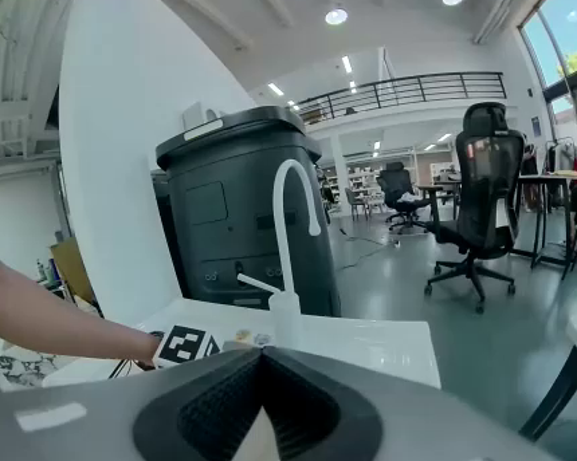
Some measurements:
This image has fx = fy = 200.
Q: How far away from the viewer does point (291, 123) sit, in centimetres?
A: 54.7 centimetres.
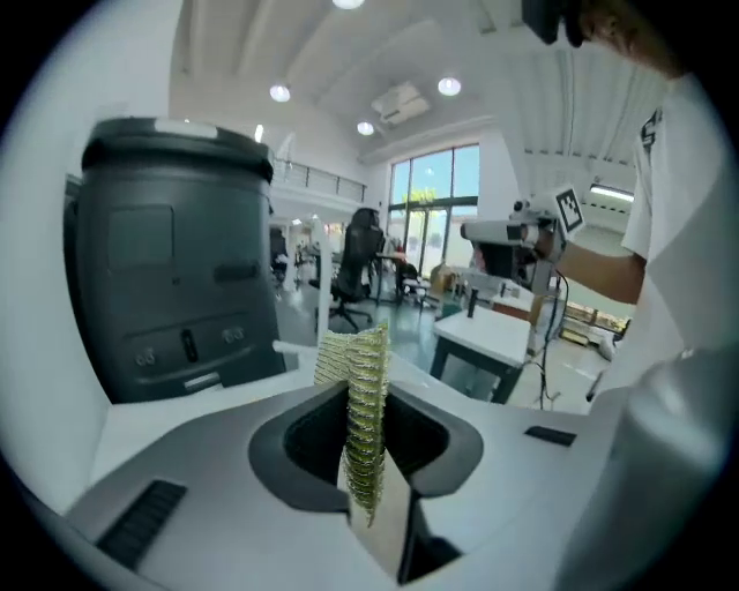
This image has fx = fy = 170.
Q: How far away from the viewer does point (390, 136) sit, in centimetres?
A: 447.3 centimetres.
